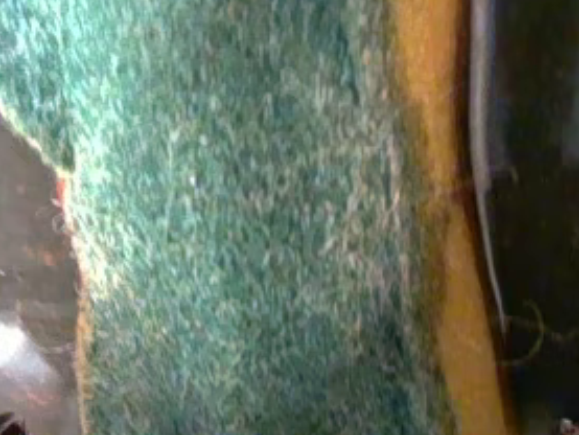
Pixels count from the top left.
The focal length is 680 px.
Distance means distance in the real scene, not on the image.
[INFO] line length pixel x=469, y=19 to pixel x=502, y=189: 2.1 cm.
[INFO] pixel x=178, y=433 / pixel x=61, y=103 distance: 4.2 cm.
[INFO] pixel x=542, y=103 to pixel x=402, y=153 straight line: 2.0 cm.
[INFO] pixel x=402, y=153 camera distance: 7.2 cm.
[INFO] depth to pixel x=469, y=19: 7.7 cm.
